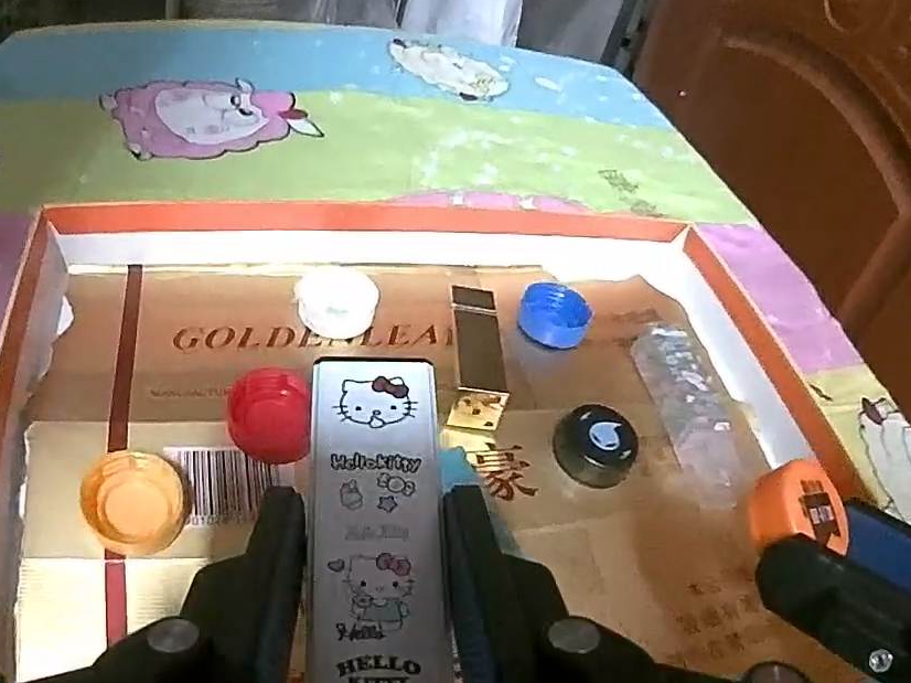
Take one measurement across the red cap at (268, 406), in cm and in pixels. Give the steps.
Real span ≈ 3.0 cm
Endpoints: (268, 367), (268, 463)
Apparent span = 463 - 367 = 96 px
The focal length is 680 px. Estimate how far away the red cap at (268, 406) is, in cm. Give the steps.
Depth = focal length * real span / apparent span = 680 * 3.0 / 96 = 21.2 cm
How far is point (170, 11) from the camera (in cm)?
146.2
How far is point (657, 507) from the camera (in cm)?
22.2
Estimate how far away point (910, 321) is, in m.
0.504
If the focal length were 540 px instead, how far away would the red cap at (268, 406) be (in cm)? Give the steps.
Depth = focal length * real span / apparent span = 540 * 3.0 / 96 = 16.9 cm
